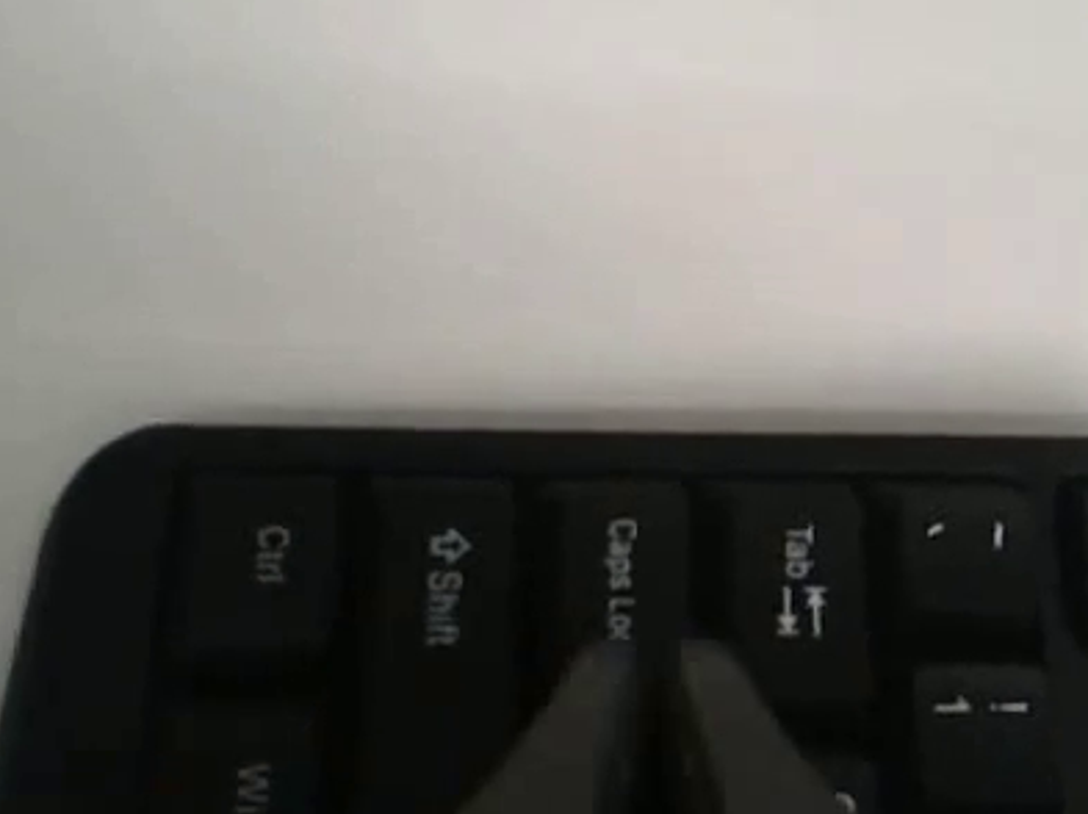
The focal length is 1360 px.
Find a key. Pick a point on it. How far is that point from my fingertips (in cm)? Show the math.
Where the fingertips would meet: pixel (653, 810), depth ≈ 12.0 cm
Key: pixel (444, 693), depth ≈ 14.1 cm
Forward = object depth - fingertip depth = 14.1 - 12.0 = 2.1 cm
Right of the fingertips ≈ -2.1 cm
Down from the fingertips ≈ -0.6 cm
Total distance = √(forward² + right² + down²) = √(2.1² + (-2.1)² + (-0.6)²) = 3.0 cm
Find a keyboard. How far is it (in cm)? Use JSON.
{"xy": [1028, 643], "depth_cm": 14.8}
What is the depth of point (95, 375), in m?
0.17
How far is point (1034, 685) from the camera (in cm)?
14.5
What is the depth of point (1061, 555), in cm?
15.2
